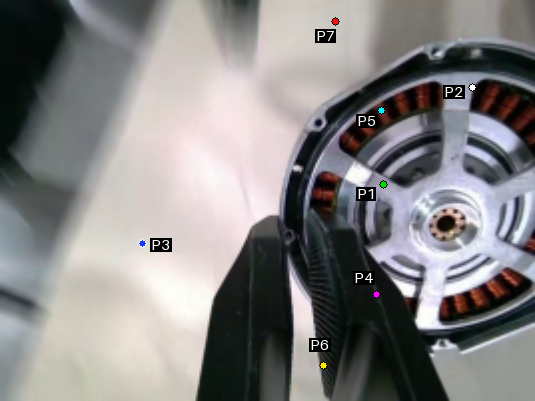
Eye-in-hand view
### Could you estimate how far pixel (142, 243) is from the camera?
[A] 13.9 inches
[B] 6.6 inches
[B] 6.6 inches

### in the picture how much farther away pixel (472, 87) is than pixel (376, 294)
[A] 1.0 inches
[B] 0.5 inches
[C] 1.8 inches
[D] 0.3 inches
[A] 1.0 inches

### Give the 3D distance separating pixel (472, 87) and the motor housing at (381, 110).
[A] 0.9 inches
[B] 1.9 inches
[A] 0.9 inches

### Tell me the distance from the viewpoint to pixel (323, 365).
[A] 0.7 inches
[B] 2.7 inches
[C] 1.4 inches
[B] 2.7 inches

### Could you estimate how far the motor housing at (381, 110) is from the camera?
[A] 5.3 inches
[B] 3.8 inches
[B] 3.8 inches

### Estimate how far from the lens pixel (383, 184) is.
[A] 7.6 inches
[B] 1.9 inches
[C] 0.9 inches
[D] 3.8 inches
[D] 3.8 inches

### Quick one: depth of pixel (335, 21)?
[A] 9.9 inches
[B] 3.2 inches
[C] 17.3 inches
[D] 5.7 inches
[D] 5.7 inches

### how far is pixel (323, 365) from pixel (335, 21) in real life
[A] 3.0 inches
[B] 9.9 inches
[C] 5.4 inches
[C] 5.4 inches

